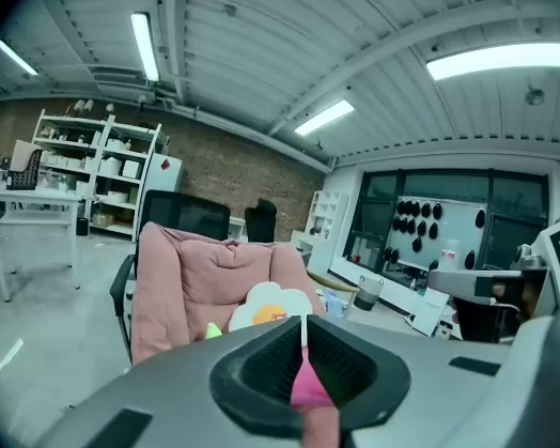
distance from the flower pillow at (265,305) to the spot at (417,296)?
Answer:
8.8 ft
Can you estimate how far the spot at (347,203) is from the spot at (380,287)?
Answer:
6.6 ft
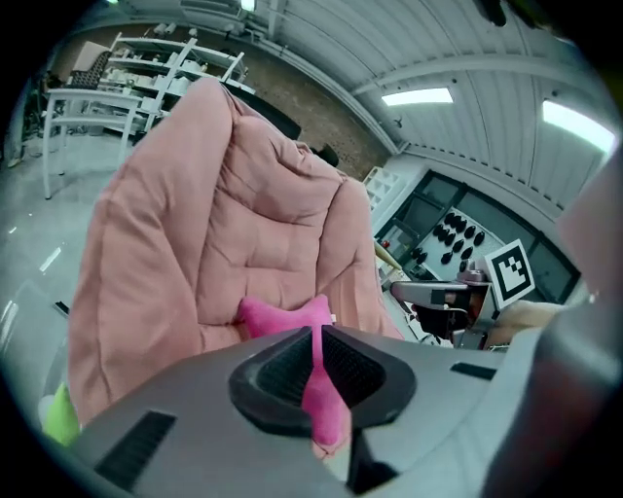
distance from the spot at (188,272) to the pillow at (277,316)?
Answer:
0.7 ft
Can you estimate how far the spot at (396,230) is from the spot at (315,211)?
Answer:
11.0 ft
